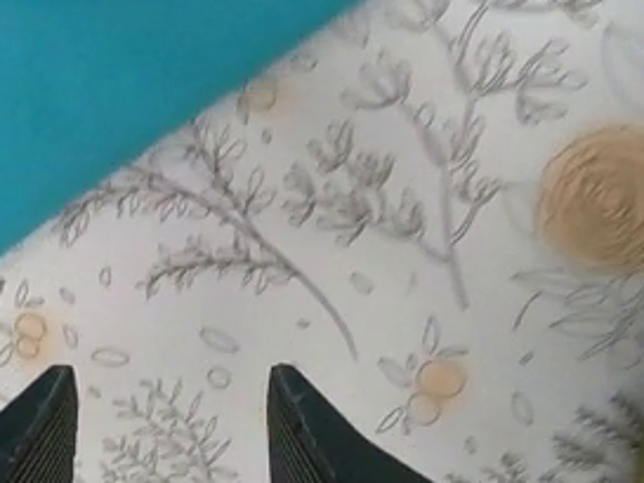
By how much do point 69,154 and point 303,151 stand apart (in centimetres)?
6.3

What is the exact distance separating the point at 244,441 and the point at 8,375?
0.07 meters

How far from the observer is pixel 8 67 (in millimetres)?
237

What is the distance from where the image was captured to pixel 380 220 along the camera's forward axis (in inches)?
10.05

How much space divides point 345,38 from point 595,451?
0.13m

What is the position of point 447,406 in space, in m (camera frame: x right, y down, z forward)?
(0.034, 0.046, 0.267)

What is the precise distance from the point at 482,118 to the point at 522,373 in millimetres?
71

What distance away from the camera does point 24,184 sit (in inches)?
9.65

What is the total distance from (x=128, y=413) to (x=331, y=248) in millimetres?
76

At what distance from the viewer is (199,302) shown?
25.9 centimetres

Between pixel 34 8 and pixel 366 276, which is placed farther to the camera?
pixel 366 276

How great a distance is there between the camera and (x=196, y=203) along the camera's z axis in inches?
9.95

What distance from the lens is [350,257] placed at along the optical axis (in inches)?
10.13

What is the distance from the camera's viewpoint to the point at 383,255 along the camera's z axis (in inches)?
10.13

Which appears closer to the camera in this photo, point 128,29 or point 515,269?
point 128,29

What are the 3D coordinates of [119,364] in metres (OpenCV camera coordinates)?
(-0.058, 0.035, 0.262)

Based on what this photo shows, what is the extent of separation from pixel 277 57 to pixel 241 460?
0.12 m

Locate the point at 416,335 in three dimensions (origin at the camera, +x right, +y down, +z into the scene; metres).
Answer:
(0.025, 0.026, 0.263)

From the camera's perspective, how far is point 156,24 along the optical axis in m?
0.24

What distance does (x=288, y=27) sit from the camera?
0.24 m
